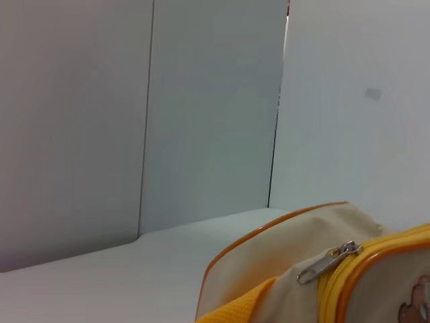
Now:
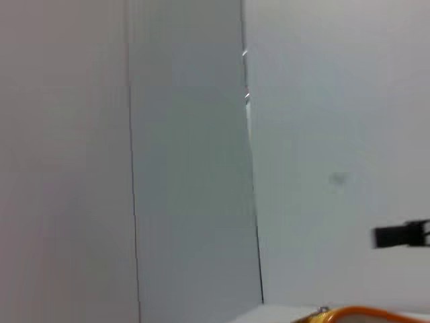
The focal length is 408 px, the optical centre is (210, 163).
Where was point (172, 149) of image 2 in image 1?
[198, 28]
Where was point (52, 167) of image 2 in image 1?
[63, 12]
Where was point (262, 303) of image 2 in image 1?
[267, 207]
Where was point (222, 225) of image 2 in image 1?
[240, 122]
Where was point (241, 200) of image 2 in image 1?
[264, 102]
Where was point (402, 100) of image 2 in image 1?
out of view
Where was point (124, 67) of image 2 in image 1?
out of view
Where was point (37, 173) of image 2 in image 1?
[47, 15]
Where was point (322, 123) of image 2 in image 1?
[368, 29]
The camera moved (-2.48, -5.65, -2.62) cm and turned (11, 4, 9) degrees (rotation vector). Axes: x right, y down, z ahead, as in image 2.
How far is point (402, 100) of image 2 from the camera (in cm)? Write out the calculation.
Same point in image 1: out of view, so can't triangulate
Depth by eye ≈ 83.2 cm
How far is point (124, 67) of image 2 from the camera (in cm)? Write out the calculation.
Same point in image 1: out of view, so can't triangulate
Depth by eye ≈ 65.7 cm
